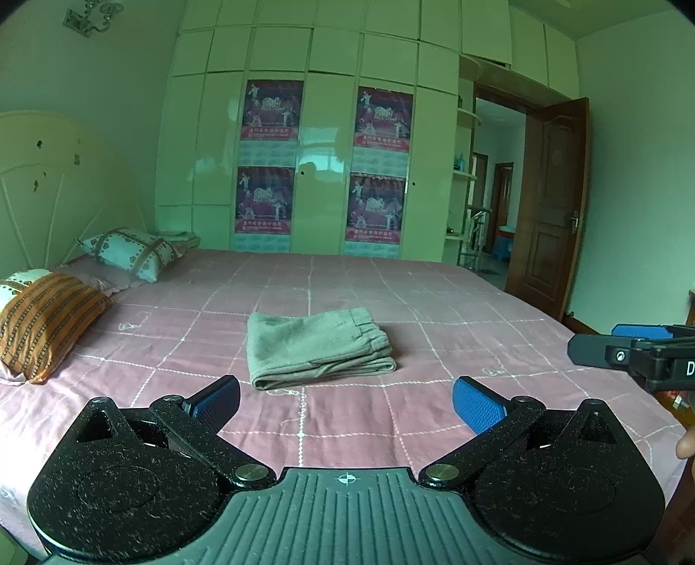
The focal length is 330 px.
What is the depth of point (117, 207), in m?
1.385
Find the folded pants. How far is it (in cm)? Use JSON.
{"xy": [319, 347], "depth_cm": 66.0}
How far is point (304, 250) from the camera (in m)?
2.202
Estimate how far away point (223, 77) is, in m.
1.690
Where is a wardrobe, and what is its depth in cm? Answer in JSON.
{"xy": [326, 144], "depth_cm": 197.4}
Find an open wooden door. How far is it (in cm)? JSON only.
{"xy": [549, 217], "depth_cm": 250.6}
